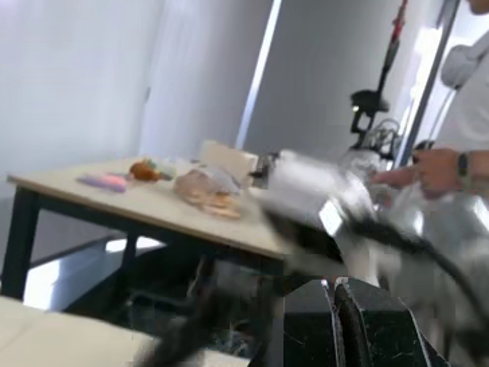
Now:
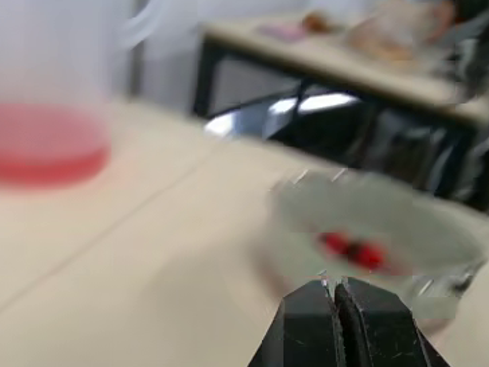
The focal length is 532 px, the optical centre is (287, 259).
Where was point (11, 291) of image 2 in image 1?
out of view
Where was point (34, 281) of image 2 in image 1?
out of view
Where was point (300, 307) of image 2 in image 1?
on the gripper
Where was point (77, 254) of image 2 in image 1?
out of view
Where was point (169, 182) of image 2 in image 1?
out of view
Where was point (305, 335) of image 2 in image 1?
on the gripper
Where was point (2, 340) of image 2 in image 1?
out of view
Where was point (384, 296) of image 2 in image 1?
on the gripper
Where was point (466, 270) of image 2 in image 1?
out of view
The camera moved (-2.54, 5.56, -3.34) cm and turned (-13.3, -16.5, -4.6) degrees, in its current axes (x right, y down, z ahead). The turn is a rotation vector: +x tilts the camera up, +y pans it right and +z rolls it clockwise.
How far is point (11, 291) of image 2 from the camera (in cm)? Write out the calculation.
Match in image 1: out of view, so can't triangulate
Depth by eye ≈ 34.6 cm
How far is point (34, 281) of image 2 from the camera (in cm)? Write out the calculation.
Match in image 1: out of view, so can't triangulate
Depth by eye ≈ 35.8 cm
